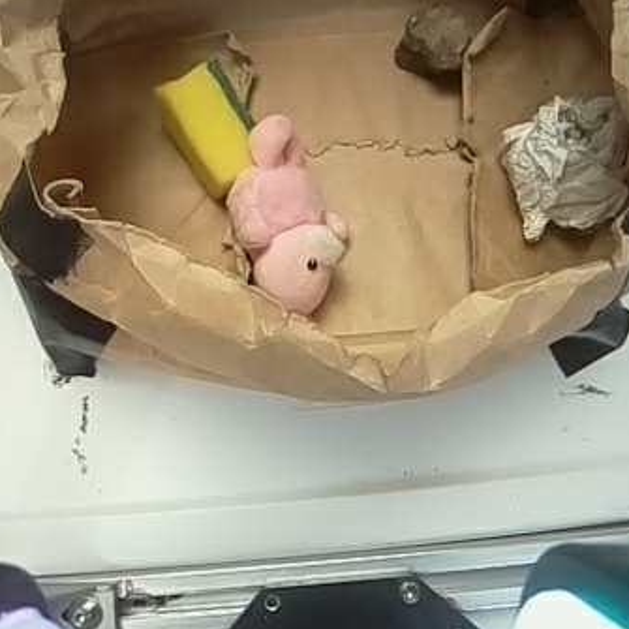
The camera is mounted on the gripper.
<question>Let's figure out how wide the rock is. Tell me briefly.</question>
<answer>Roughly 2.7 centimeters.</answer>
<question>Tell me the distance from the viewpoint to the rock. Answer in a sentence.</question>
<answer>The depth is 27.3 centimeters.</answer>
